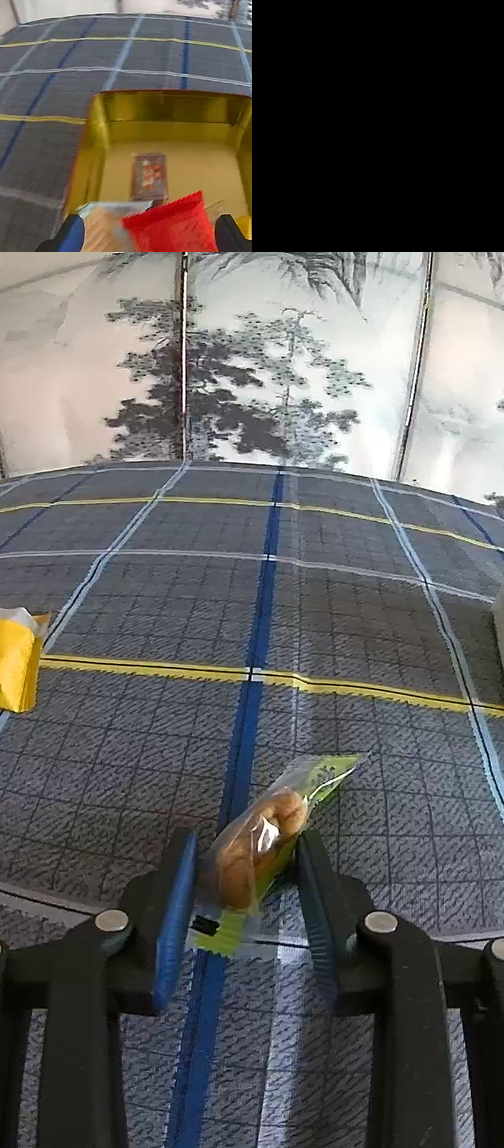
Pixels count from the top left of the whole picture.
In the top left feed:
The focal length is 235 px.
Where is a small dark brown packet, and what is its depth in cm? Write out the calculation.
Location: (149, 174)
Opposite edges: (131, 178), (167, 178)
Apparent span = 167 − 131 = 36 px
True span ≈ 3.2 cm
Distance from the camera = focal length × true span / apparent span = 235 × 3.2 / 36 = 20.9 cm
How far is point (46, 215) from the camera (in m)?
0.211
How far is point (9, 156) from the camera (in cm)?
25.2
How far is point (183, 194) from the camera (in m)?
0.225
